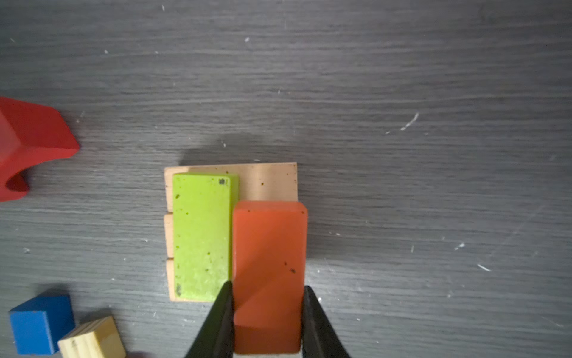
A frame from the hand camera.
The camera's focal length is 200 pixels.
Estimate depth: pixel (x=205, y=202). Measure in mm.
94 mm
In this picture, how far from the camera is pixel (x=135, y=174), in mm?
128 mm
Measure the straight-line distance from pixel (x=401, y=250) to pixel (x=265, y=28). Measure in mm.
140 mm
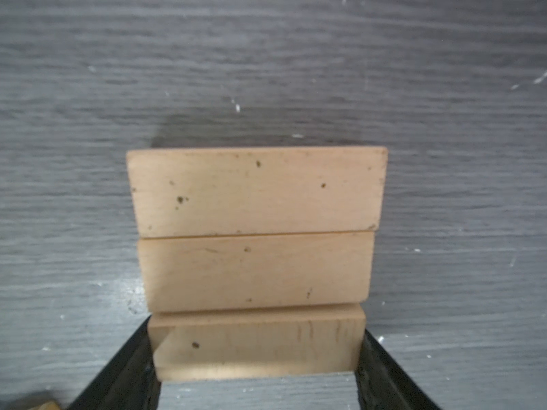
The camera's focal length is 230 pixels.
Estimate depth: pixel (x=466, y=295). Measure in mm.
97 mm
In this picture, how far from the camera is pixel (x=81, y=383), in mm?
98 mm
Measure the straight-line distance from pixel (x=81, y=383) to pixel (x=483, y=147). Measure in mm.
181 mm
